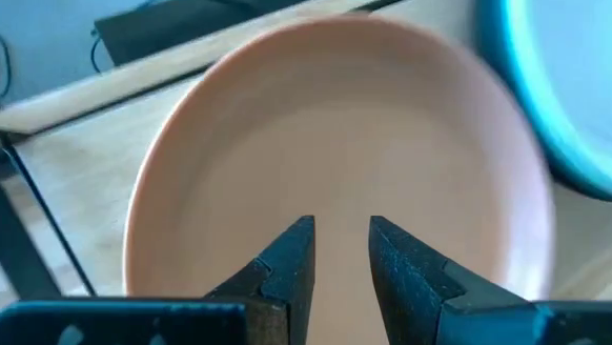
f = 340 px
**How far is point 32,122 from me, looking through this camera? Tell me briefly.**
The range from the camera to point 32,122 is 13.4 centimetres.

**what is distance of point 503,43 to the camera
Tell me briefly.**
Measured from the camera, point 503,43 is 15.4 centimetres away.

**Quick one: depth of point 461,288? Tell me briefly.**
The depth of point 461,288 is 6.2 centimetres.

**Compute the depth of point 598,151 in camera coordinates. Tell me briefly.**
From the lens, point 598,151 is about 15.4 centimetres away.

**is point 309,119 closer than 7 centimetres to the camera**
No

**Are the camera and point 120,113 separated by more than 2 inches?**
Yes

